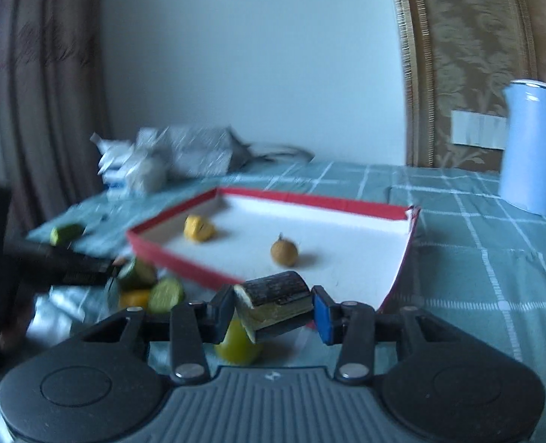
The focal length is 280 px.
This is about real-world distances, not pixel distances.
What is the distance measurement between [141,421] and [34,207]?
1.12 meters

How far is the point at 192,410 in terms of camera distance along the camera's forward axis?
43 millimetres

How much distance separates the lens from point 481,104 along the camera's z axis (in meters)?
0.53

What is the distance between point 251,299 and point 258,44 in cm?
87.6

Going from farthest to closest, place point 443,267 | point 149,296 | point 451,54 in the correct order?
point 451,54, point 443,267, point 149,296

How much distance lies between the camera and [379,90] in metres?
0.69

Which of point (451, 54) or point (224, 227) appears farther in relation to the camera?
point (451, 54)

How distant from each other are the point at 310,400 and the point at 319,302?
6.5 cm

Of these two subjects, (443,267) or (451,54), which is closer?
(443,267)

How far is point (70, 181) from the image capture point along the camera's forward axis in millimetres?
922

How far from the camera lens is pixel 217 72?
85.0 centimetres

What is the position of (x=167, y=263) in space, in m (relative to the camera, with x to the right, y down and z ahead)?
(-0.114, 0.045, 0.286)

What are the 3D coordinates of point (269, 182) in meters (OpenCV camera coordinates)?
(-0.007, -0.079, 0.569)

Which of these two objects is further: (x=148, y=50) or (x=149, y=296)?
(x=148, y=50)

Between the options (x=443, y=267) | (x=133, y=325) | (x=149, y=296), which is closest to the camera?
(x=133, y=325)

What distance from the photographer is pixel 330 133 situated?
2.625ft

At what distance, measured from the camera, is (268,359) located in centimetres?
18.2

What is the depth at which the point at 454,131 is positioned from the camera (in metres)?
0.59

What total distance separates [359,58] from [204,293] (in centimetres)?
74.1

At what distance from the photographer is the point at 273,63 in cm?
77.2

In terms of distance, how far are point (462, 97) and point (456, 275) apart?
1.891 ft

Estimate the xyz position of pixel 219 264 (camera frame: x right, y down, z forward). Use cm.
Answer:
(-5.9, 4.7, 30.4)

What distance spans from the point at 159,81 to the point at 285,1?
57.3 cm
